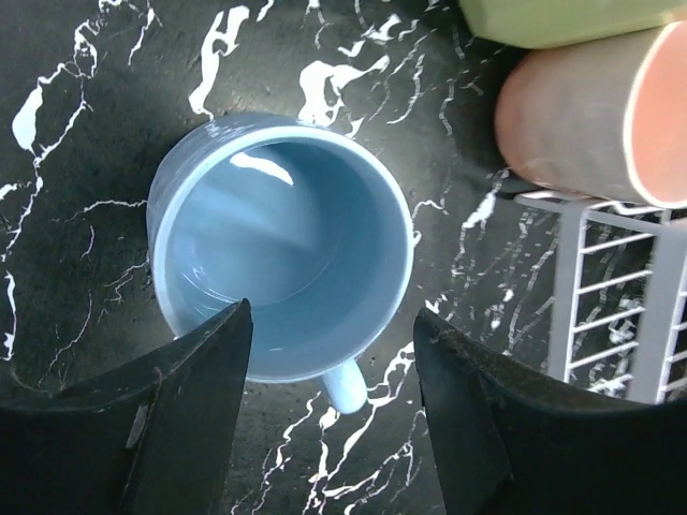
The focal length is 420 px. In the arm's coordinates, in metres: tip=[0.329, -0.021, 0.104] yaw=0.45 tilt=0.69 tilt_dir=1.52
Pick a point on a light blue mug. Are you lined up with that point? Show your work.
Light blue mug: pixel (273, 211)
Spot straight below the gripper: (284, 263)
Gap right in the image ≈ -0.003 m
Gap up in the image ≈ 0.026 m
Image right, in the arm's axes = (cos(yaw), sin(yaw)) = (cos(0.45), sin(0.45)) = (0.900, 0.435)
Image up, in the arm's axes = (-sin(yaw), cos(yaw)) = (-0.435, 0.900)
Move = gap right × image right + gap up × image up = -0.003 × (0.900, 0.435) + 0.026 × (-0.435, 0.900) = (-0.014, 0.022) m
New position = tip + move = (0.329, -0.021) + (-0.014, 0.022) = (0.315, 0.001) m
Distance to move = √((-0.014)² + 0.022²) = 0.026 m
Lined up (within 0.02 m)? 0.026 ≥ 0.02, so no
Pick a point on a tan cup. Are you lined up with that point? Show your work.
Tan cup: pixel (593, 113)
Spot straight below the gripper: (284, 263)
Gap right in the image ≈ 0.126 m
Gap up in the image ≈ 0.071 m
Image right, in the arm's axes = (cos(yaw), sin(yaw)) = (cos(0.45), sin(0.45)) = (0.900, 0.435)
Image up, in the arm's axes = (-sin(yaw), cos(yaw)) = (-0.435, 0.900)
Move = gap right × image right + gap up × image up = 0.126 × (0.900, 0.435) + 0.071 × (-0.435, 0.900) = (0.083, 0.119) m
New position = tip + move = (0.329, -0.021) + (0.083, 0.119) = (0.412, 0.098) m
Distance to move = √(0.083² + 0.119²) = 0.145 m
Lined up (within 0.02 m)? 0.145 ≥ 0.02, so no
